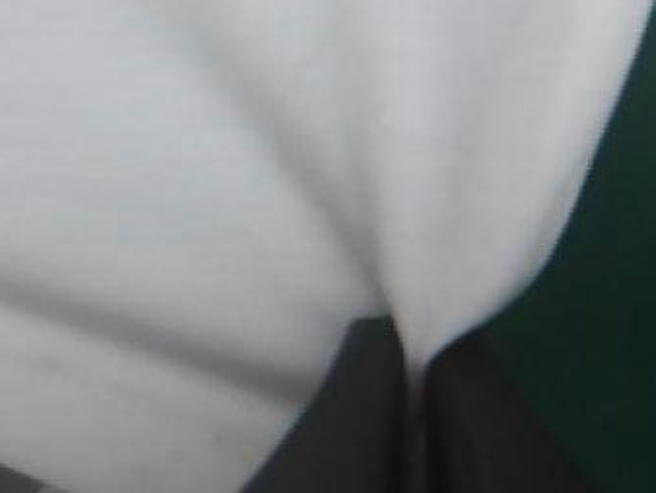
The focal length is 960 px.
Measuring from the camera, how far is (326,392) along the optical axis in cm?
10.0

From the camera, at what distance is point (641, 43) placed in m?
0.143

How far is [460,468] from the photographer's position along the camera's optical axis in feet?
0.285

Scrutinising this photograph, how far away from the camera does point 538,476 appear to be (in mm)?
84

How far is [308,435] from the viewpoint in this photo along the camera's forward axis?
3.64 inches

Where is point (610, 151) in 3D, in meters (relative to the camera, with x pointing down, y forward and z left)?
(-0.015, 0.150, -0.045)

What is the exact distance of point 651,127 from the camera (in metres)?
0.147

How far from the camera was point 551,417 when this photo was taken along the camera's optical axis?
16.7 centimetres

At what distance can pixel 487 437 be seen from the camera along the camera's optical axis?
9.0cm

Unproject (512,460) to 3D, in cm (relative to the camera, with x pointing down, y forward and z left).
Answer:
(1.9, 8.7, -1.6)

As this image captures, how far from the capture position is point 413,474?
116 mm
